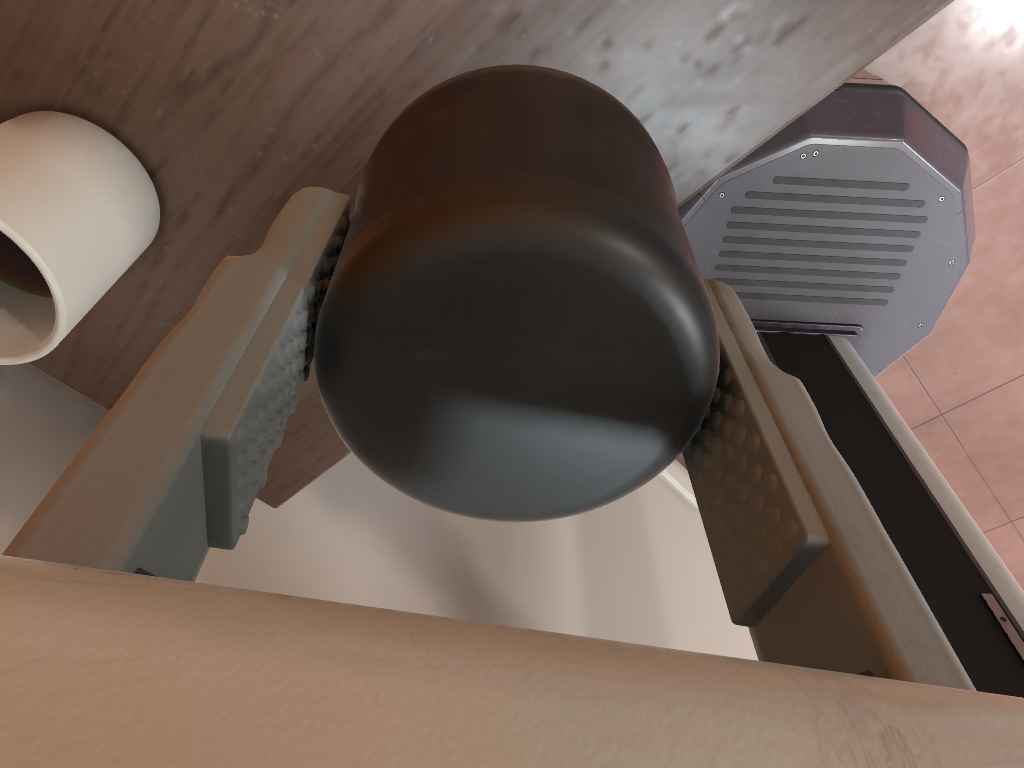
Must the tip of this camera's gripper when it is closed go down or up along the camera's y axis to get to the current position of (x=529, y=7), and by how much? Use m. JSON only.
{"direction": "up", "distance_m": 0.133}

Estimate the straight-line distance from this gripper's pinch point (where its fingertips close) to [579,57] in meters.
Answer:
0.18

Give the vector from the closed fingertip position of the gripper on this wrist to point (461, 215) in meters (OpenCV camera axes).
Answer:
(-0.008, 0.003, -0.055)

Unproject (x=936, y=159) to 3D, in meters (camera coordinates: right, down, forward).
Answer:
(0.559, -0.296, 0.848)

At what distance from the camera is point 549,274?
0.09 meters

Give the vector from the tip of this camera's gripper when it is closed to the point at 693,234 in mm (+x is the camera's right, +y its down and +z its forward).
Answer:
(254, -184, 759)

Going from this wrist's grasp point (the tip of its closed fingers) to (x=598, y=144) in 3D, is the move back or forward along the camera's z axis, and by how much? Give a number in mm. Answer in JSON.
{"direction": "back", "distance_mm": 34}

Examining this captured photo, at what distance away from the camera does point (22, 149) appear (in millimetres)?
261

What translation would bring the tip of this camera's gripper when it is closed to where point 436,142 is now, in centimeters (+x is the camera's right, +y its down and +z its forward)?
(-1.4, -1.6, -3.4)

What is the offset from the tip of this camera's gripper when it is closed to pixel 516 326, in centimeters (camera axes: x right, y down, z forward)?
(0.0, 1.7, -4.8)

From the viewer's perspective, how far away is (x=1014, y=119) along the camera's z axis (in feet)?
3.42

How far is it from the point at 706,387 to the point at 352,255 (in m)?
0.06

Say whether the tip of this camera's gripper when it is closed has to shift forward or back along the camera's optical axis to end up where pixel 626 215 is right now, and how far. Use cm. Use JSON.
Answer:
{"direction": "back", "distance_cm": 5.2}

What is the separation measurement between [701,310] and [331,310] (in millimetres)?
56

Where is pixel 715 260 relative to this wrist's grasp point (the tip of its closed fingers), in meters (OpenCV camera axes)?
(0.292, -0.152, 0.784)

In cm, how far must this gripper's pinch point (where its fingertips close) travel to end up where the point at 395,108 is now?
19.1

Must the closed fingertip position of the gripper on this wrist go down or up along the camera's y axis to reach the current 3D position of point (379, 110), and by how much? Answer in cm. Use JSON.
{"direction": "up", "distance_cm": 10.1}

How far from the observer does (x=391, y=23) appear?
0.28 metres

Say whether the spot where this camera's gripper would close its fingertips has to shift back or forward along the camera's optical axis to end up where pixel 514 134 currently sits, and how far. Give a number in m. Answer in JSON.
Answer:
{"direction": "back", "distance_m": 0.039}

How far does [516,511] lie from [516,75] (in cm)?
8.5
